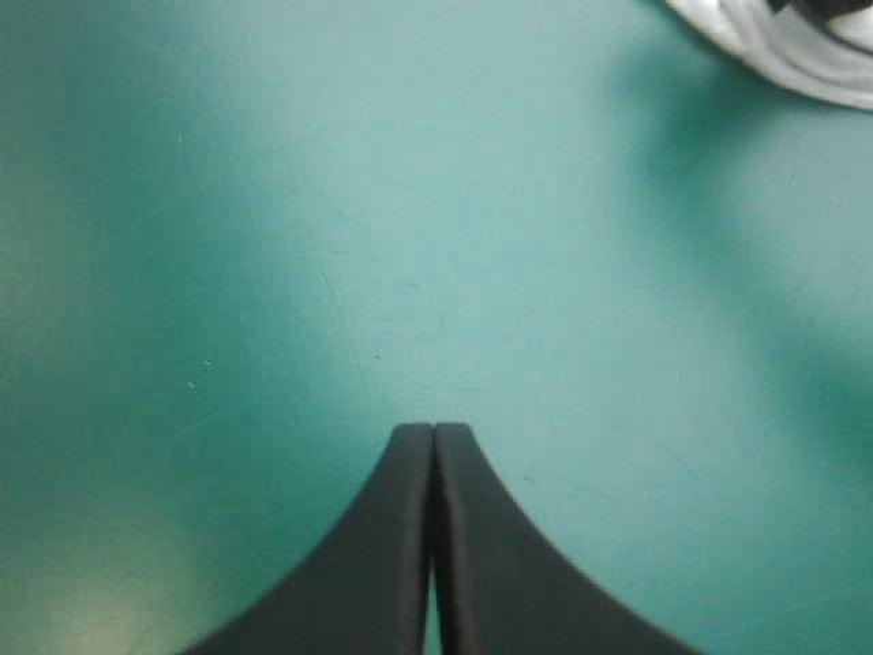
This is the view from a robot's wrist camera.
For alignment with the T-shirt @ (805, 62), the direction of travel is right.
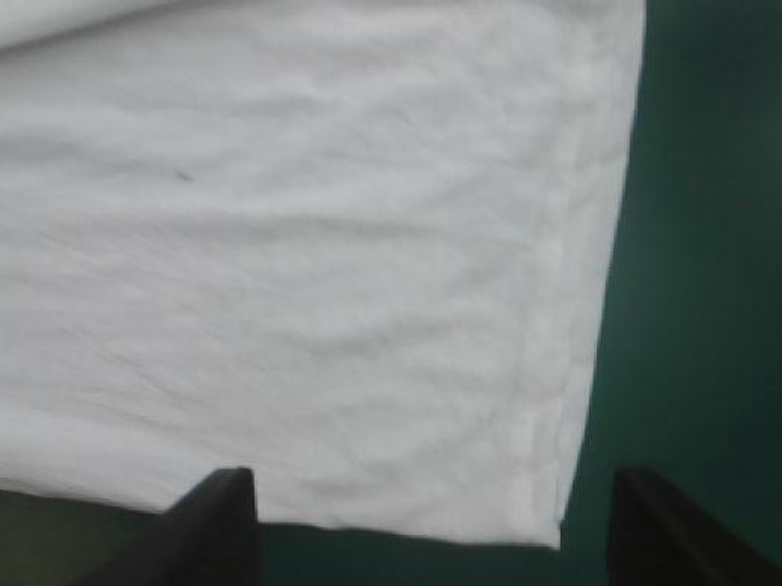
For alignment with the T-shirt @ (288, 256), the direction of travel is left.
